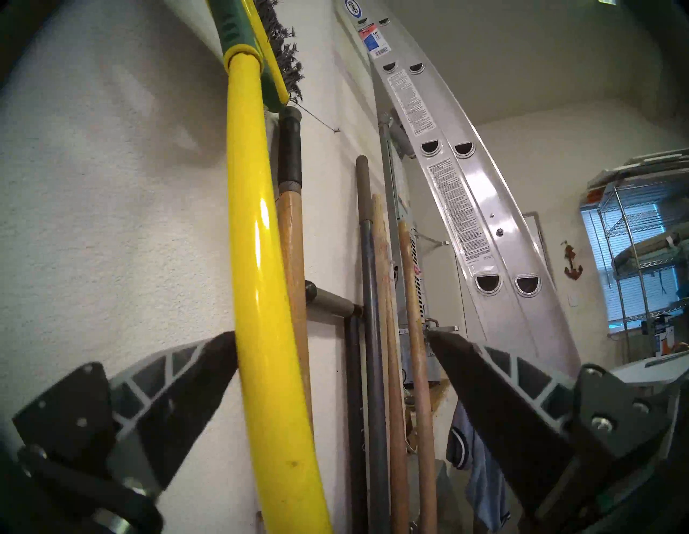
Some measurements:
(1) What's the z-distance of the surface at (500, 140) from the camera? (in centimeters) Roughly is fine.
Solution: 278 centimeters
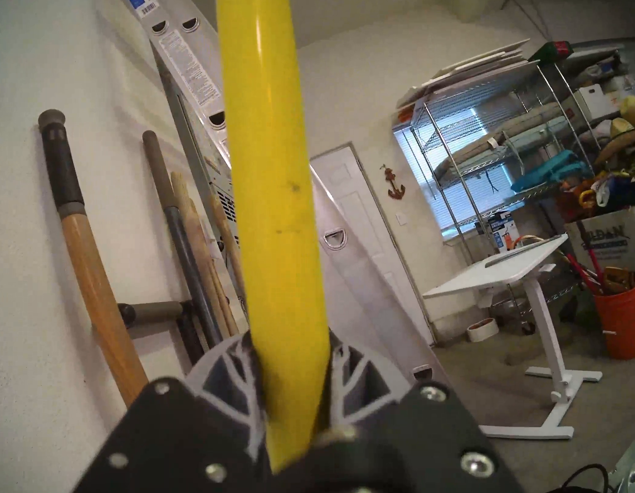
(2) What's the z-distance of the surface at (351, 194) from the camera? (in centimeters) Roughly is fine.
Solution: 298 centimeters
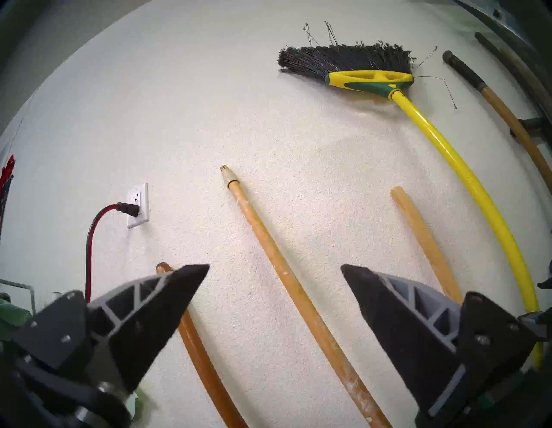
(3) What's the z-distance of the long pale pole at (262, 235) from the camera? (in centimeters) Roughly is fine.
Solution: 38 centimeters
